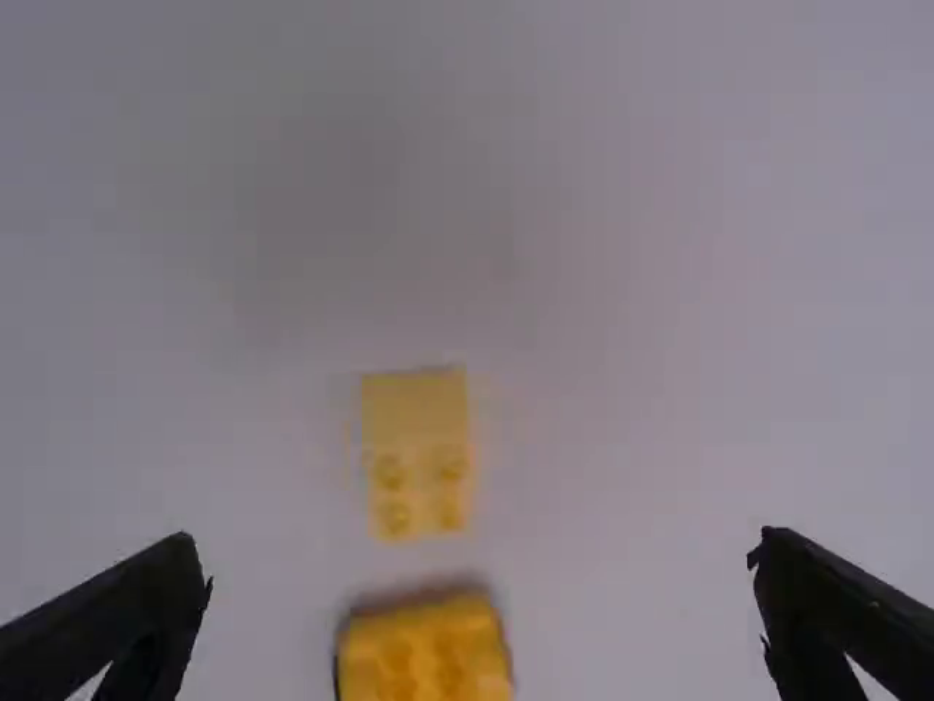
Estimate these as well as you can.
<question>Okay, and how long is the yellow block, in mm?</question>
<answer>51</answer>
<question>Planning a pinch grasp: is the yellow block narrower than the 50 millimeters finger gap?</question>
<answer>Yes.</answer>
